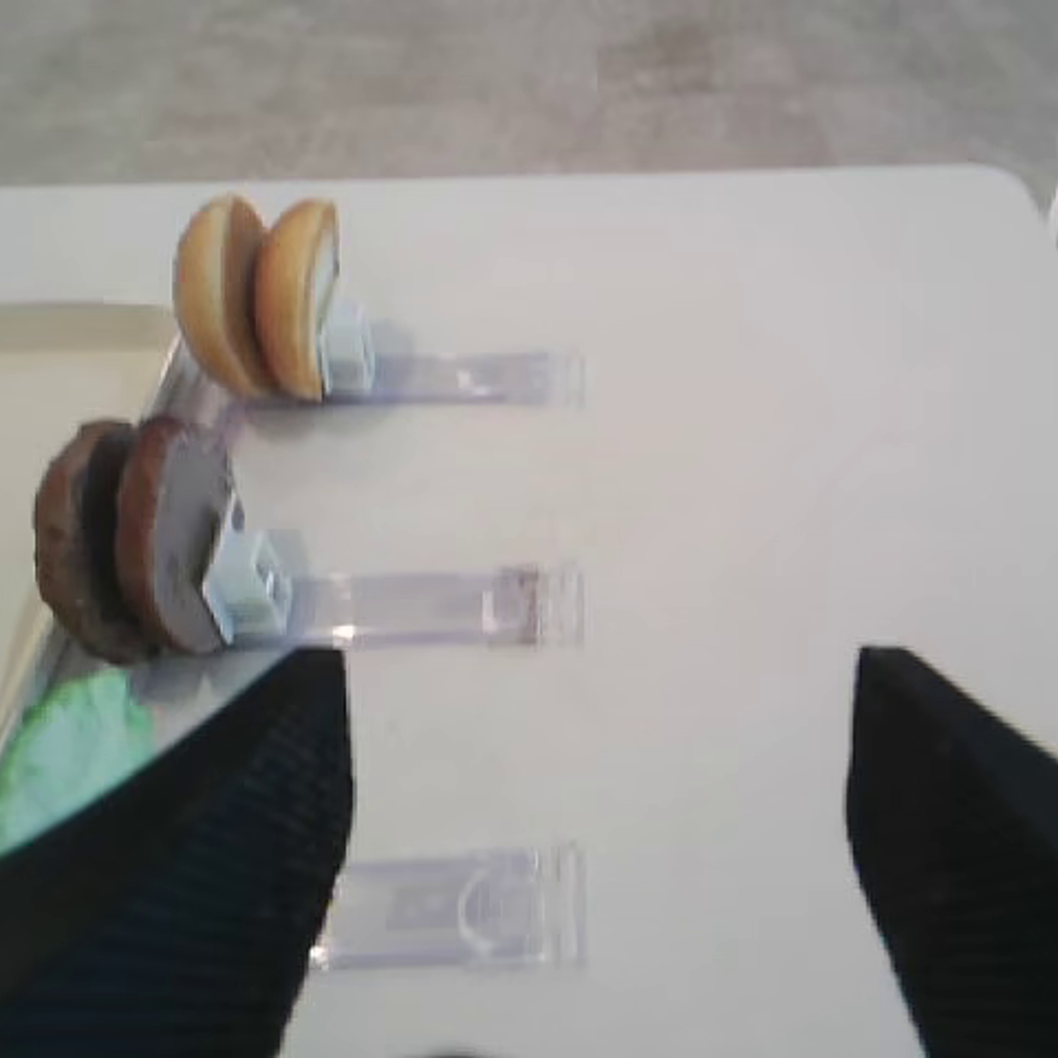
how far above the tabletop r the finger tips around 24.5 centimetres
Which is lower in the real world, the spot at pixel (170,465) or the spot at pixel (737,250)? the spot at pixel (737,250)
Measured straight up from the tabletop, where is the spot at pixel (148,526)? around 8.5 centimetres
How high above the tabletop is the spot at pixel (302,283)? around 7.7 centimetres
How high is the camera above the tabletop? around 35.1 centimetres
